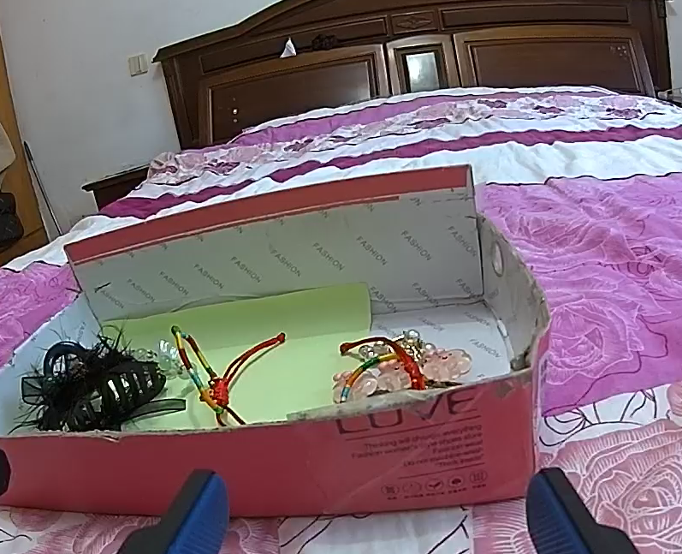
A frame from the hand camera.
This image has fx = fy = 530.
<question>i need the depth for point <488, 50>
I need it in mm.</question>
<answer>~1740 mm</answer>
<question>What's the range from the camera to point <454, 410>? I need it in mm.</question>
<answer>~150 mm</answer>
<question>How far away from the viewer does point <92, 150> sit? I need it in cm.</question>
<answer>~218.2 cm</answer>
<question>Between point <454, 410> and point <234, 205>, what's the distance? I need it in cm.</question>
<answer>~19.5 cm</answer>
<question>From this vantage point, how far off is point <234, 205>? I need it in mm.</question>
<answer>~299 mm</answer>
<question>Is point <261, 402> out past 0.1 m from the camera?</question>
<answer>yes</answer>
